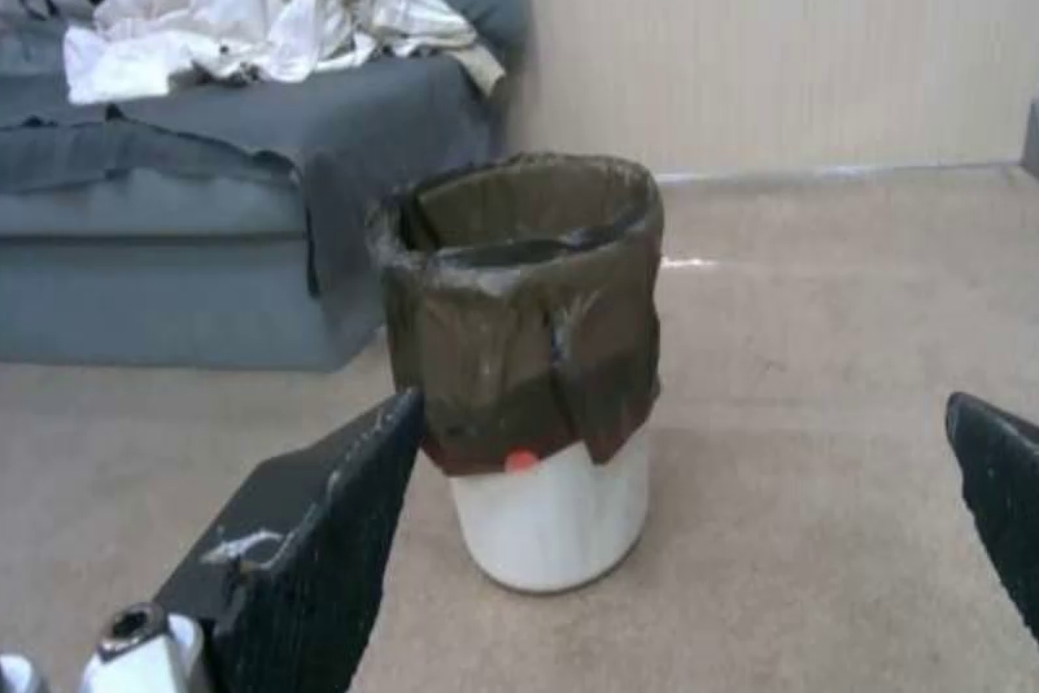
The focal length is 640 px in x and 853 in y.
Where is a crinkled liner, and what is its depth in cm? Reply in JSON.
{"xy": [520, 264], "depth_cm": 44.1}
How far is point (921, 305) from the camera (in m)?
0.934
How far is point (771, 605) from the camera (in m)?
0.543
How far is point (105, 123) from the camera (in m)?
0.836
